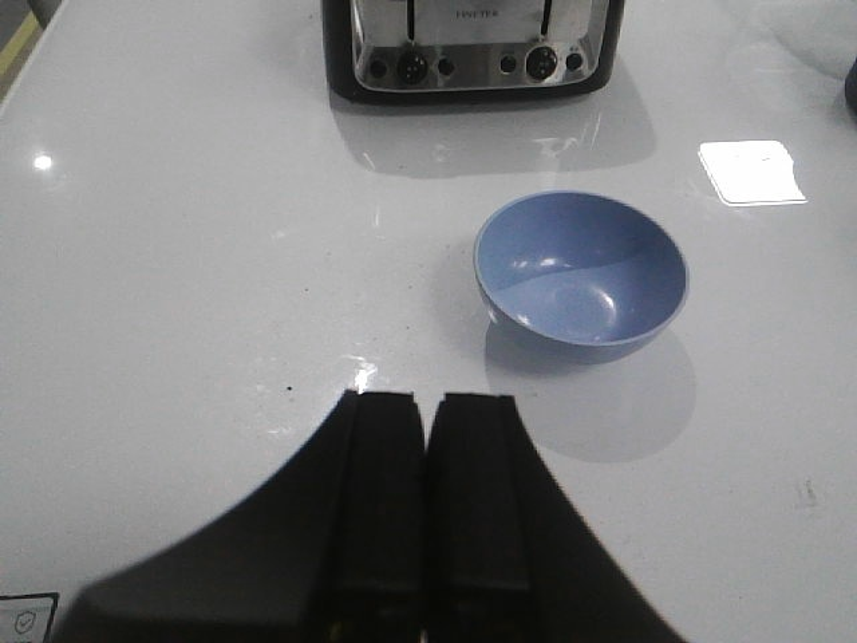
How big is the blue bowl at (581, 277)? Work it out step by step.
True size ≈ 13.2 cm
Opposite edges: (477, 240), (679, 309)
Size in the image = √((679 - 477)² + (309 - 240)²) = 213 px
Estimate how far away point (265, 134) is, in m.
0.590
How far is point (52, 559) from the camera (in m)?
0.349
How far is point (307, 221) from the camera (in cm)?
51.8
